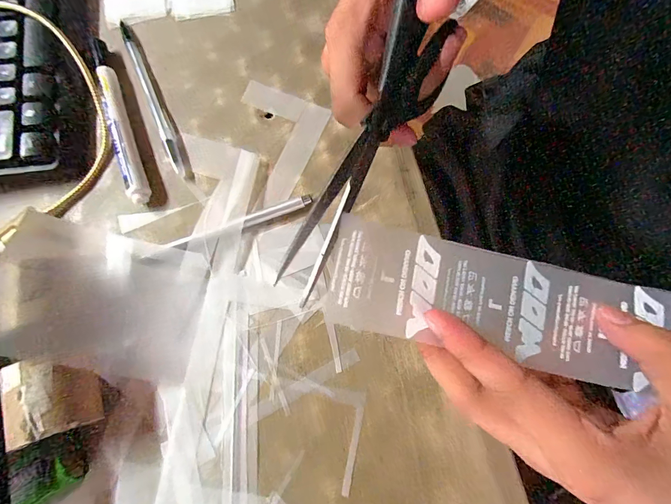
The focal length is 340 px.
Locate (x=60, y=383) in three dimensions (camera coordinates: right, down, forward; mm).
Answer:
(-152, 73, 191)

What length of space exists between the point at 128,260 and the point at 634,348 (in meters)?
0.28

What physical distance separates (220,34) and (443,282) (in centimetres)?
27.2

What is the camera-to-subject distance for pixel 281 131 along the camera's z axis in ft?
0.87

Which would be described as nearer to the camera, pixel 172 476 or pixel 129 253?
pixel 172 476

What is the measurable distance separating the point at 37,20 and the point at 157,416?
0.986 feet

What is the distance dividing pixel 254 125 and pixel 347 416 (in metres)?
0.22

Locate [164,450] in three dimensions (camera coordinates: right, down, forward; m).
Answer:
(-0.105, 0.122, 0.212)

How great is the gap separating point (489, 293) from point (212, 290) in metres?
0.17

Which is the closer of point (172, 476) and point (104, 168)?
point (172, 476)

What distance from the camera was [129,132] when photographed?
25.4 cm

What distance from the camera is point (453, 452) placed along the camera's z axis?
0.21 meters

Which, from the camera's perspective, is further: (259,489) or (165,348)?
(165,348)

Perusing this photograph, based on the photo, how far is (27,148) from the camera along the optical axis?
238 millimetres

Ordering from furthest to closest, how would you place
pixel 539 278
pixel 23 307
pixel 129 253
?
1. pixel 129 253
2. pixel 23 307
3. pixel 539 278

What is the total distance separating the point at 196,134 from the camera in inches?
10.44

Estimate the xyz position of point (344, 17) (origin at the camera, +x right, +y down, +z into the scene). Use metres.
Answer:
(0.005, -0.119, 0.175)

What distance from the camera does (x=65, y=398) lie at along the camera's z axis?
189 mm

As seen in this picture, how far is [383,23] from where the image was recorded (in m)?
0.18

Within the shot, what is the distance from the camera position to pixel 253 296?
234 mm

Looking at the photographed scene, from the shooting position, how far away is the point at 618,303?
6.48 inches

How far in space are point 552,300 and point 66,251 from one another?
0.28m

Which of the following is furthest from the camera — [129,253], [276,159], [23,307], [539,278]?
[276,159]
